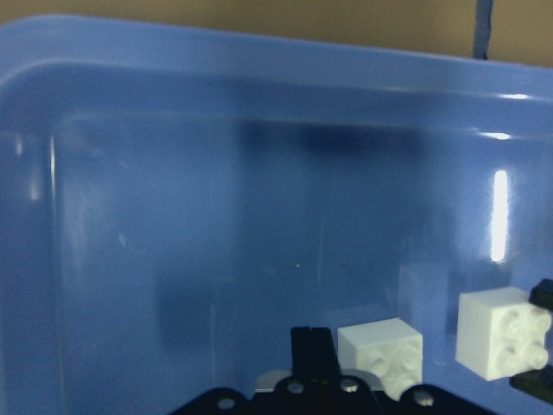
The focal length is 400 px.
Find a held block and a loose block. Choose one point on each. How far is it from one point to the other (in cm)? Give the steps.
Held block: at (500, 332), depth ≈ 17.8 cm
Loose block: at (381, 346), depth ≈ 16.8 cm
Gap in the image plane ≈ 5.6 cm
Depth gap = 17.8 − 16.8 = 1.0 cm
Total distance = √(gap in the image plane² + depth gap²) = √(5.6² + 1.0²) = 5.7 cm
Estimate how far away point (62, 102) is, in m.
0.13
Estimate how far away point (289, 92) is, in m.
0.14
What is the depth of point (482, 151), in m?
0.19
